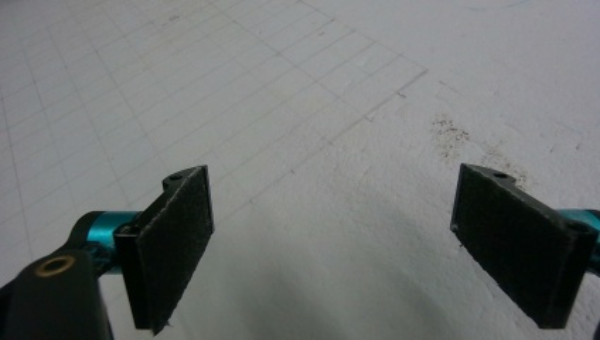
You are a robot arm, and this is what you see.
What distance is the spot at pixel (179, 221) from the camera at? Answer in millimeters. approximately 79 mm
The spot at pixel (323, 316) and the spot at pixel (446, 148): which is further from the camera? the spot at pixel (446, 148)
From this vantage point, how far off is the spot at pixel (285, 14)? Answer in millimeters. approximately 223 mm
